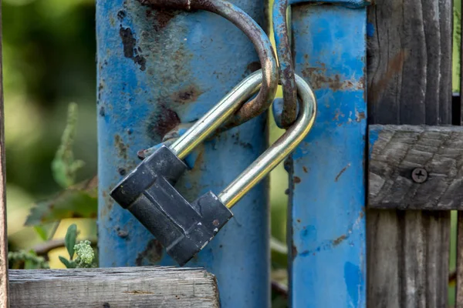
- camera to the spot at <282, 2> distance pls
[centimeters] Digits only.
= 51.8
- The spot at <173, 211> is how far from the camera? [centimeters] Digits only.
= 49.6
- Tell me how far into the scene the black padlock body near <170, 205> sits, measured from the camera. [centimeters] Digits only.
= 49.6
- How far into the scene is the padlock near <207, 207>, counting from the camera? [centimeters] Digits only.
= 49.7
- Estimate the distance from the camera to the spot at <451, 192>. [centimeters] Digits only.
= 53.9
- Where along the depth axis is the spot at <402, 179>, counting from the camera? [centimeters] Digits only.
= 54.0
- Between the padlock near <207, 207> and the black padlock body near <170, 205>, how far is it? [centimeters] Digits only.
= 2.0
